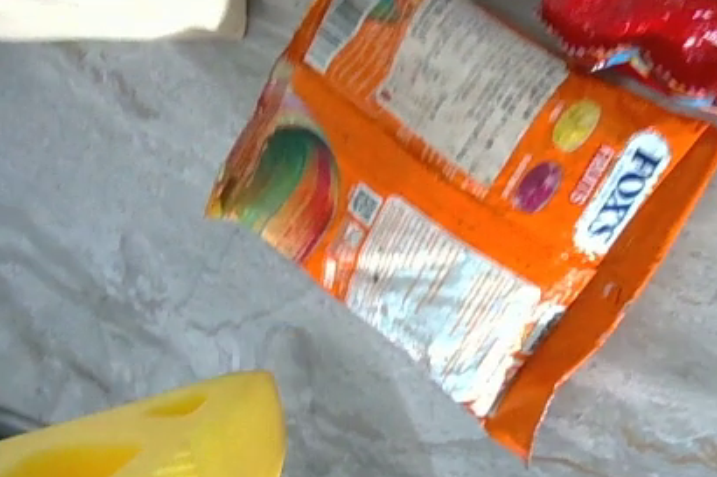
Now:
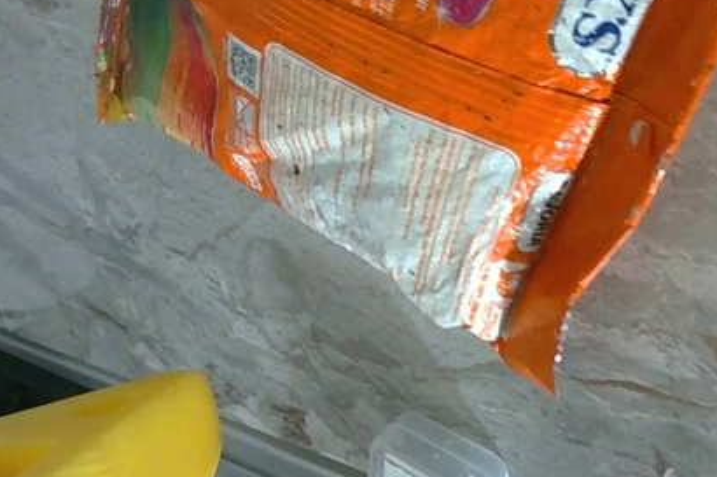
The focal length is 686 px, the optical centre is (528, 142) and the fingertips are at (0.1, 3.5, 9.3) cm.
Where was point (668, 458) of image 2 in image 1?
out of view
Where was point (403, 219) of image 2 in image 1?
[453, 321]
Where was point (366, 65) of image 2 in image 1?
[459, 222]
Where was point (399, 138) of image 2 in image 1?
[468, 270]
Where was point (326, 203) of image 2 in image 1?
[393, 304]
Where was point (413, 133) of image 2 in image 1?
[479, 268]
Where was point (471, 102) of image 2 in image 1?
[520, 256]
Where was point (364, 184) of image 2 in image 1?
[431, 295]
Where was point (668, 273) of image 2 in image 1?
[606, 383]
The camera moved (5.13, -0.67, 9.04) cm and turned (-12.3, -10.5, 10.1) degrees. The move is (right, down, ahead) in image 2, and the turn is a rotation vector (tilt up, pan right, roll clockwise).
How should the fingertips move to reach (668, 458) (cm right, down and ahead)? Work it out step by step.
In image 1: out of view, so can't triangulate
Estimated depth ≈ 17.4 cm
Right of the camera = (x - centre x) · depth / focal length = (668 - 528) · 17.4 / 686 = 3.6 cm
Down from the camera = (y - centre y) · depth / focal length = (458 - 142) · 17.4 / 686 = 8.0 cm
Offset = (right, down, depth) - fingertips = (3.6, 8.0, 17.4) - (0.1, 3.5, 9.3) = (3.5, 4.5, 8.1) cm
Would closing now pinch that exact spot? no
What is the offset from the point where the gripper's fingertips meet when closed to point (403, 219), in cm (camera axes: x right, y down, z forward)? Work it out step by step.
In image 1: (453, 321)
Lens distortion: small
Without the rotation = (453, 321) rotated by (12.3, 10.5, -10.1) degrees = (598, 169)
Parallax in x = 598 - 403 = 195 px
Pixels from centre = 598 - 528 = 70 px
Depth = (focal length · move right - pixels from centre · move ahead) / parallax = (686 · 5.13 - 70 · 9.04) / 195 = (3519.18 - 632.8) / 195 = 2886.38 / 195 = 14.8 cm
Right of the camera = (x - centre x) · depth / focal length = (403 - 528) · 14.8 / 686 = -2.7 cm
Down from the camera = (y - centre y) · depth / focal length = (219 - 142) · 14.8 / 686 = 1.7 cm
Offset = (right, down, depth) - fingertips = (-2.7, 1.7, 14.8) - (0.1, 3.5, 9.3) = (-2.8, -1.8, 5.5) cm
Would closing now pinch that exact spot? no
